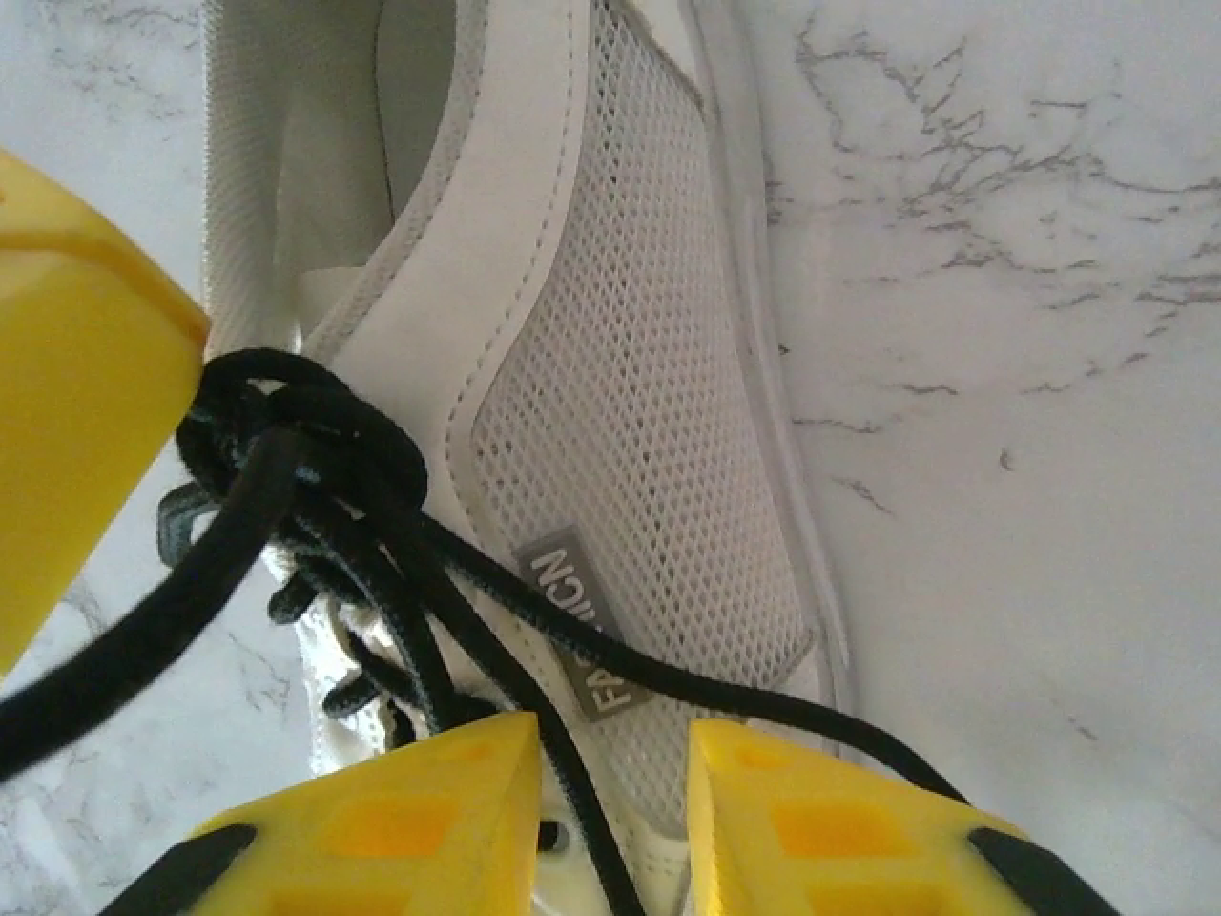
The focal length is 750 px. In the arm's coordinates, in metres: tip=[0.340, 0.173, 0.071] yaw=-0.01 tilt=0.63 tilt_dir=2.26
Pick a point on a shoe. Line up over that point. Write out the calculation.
Shoe: pixel (481, 205)
Going straight down, the gripper lands at: (644, 732)
Gap right in the image ≈ -0.016 m
Gap up in the image ≈ 0.070 m
Image right, in the arm's axes = (cos(yaw), sin(yaw)) = (cos(-0.01), sin(-0.01)) = (1.000, -0.010)
Image up, in the arm's axes = (-sin(yaw), cos(yaw)) = (0.010, 1.000)
Move = gap right · image right + gap up · image up = -0.016 · (1.000, -0.010) + 0.070 · (0.010, 1.000) = (-0.015, 0.070) m
Goal = tip + move = (0.340, 0.173) + (-0.015, 0.070) = (0.325, 0.243) m
Distance to move = √((-0.015)² + 0.070²) = 0.072 m
Lined up already (within 0.02 m)? 0.072 ≥ 0.02, so no
